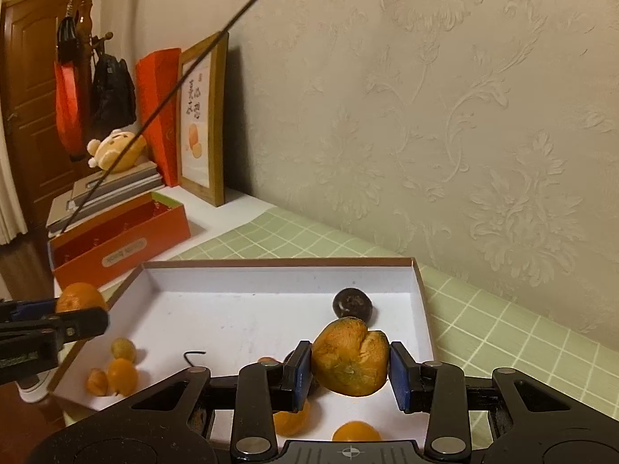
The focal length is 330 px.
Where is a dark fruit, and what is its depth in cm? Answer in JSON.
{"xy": [352, 303], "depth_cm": 31.6}
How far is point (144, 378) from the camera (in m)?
0.267
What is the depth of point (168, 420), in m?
0.061
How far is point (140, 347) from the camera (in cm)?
30.2
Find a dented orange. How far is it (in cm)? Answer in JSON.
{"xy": [350, 363], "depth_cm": 12.6}
